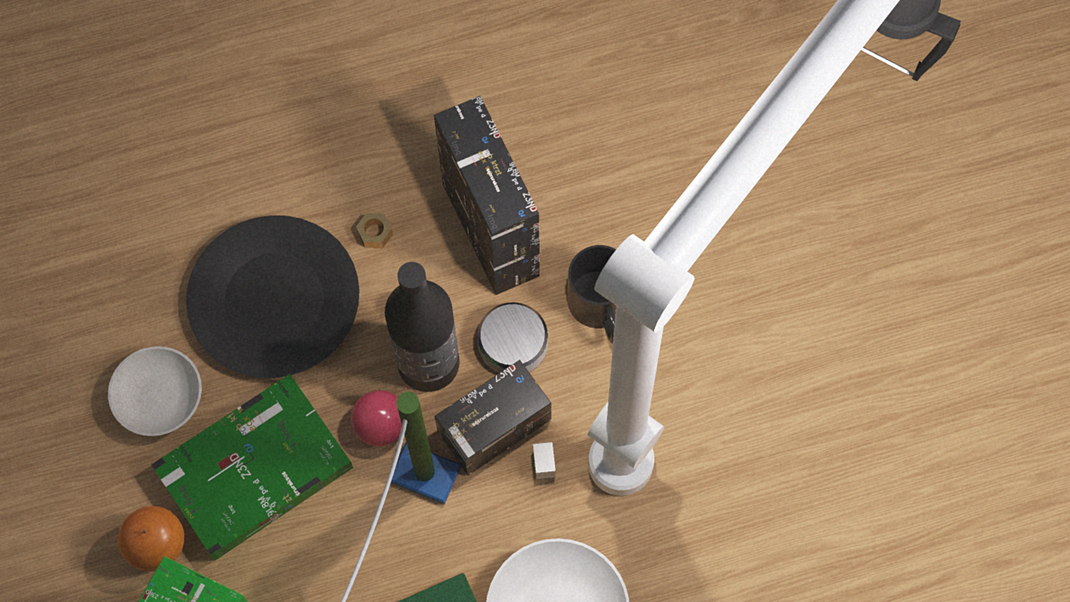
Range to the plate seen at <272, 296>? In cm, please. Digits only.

223

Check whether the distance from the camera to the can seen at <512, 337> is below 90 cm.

No.

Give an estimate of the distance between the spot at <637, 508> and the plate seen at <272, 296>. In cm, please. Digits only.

52

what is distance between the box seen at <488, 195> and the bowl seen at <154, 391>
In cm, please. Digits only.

48

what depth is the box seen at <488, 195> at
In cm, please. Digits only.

205

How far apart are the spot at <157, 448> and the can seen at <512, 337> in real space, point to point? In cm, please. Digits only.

44

